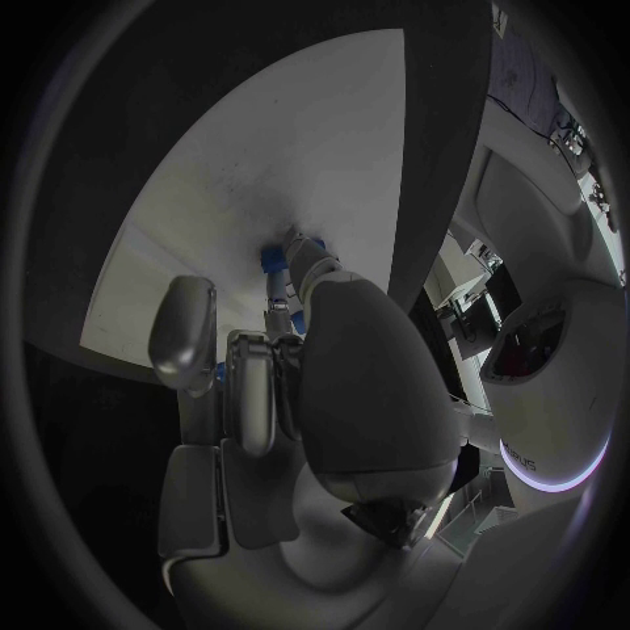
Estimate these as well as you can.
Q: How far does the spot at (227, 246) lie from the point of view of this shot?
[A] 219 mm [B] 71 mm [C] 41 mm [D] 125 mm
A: D
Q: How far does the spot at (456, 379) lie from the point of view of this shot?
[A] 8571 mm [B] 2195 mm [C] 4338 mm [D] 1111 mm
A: D
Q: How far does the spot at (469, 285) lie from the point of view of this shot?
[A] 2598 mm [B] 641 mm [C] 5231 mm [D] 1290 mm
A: D
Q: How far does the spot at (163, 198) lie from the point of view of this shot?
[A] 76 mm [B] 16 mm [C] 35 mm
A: A
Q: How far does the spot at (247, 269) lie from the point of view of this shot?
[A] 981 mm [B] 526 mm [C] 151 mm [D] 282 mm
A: C
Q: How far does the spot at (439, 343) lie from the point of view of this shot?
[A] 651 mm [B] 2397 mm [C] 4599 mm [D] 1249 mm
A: D
